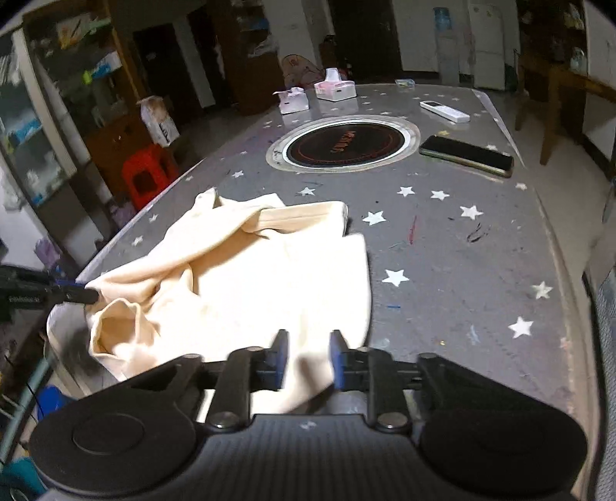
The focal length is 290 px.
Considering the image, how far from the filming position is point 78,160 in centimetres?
128.8

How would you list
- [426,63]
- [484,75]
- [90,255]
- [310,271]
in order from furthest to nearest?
[426,63]
[484,75]
[90,255]
[310,271]

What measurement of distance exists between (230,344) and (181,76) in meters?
5.285

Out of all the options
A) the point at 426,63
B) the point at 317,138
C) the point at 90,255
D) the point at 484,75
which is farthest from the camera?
the point at 426,63

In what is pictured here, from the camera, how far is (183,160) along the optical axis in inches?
88.34

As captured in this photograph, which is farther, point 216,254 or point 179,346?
point 216,254

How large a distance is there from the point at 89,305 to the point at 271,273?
0.718ft

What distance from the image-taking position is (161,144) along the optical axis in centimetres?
197.9

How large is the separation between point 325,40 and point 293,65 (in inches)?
29.13

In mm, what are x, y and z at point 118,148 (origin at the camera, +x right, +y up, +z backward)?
(-1495, 927, -1747)

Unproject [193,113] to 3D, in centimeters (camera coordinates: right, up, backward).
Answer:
(-201.3, 268.6, -420.7)

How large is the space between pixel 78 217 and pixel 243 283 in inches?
78.86

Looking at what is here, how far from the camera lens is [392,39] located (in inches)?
131.73

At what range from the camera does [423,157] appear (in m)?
0.428

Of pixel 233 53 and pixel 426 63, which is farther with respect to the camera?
pixel 426 63

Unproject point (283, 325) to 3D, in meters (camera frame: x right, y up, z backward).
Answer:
(-0.020, -0.049, -0.235)

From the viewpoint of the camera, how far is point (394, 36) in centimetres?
329.3

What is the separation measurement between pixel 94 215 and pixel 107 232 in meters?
0.168

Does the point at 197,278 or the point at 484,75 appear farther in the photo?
the point at 484,75

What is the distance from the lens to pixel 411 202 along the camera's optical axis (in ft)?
1.144

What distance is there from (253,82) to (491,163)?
13.069 feet

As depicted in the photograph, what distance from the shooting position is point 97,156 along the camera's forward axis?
158.9cm

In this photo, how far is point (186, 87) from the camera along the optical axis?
12.876 ft
